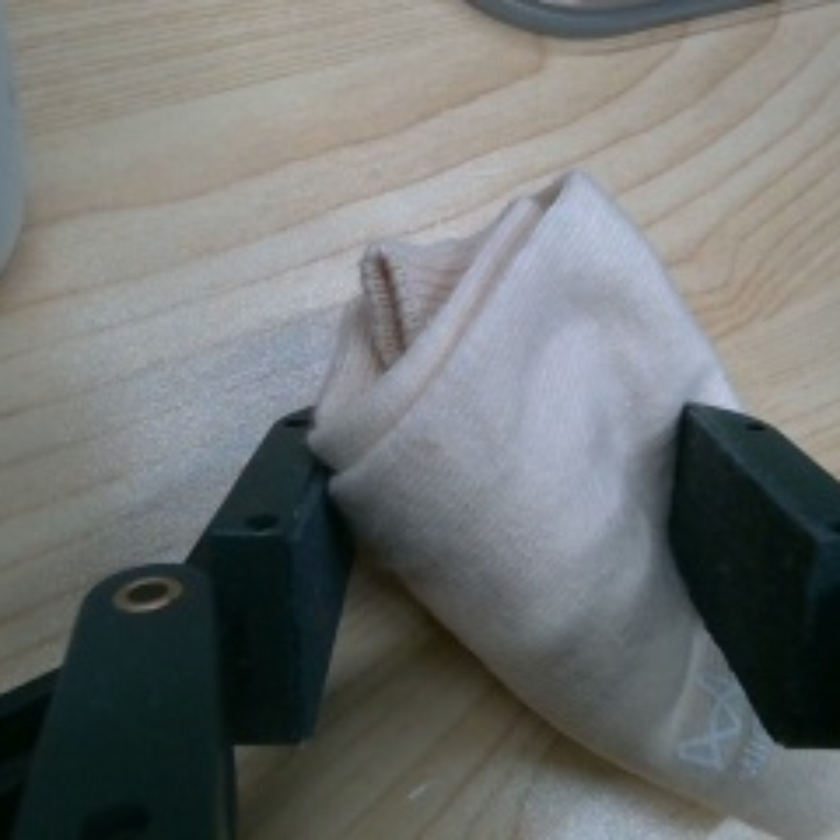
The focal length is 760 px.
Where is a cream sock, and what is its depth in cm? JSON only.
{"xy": [526, 358], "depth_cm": 8.4}
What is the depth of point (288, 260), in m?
0.125
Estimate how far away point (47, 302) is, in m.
0.109
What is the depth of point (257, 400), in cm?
11.3
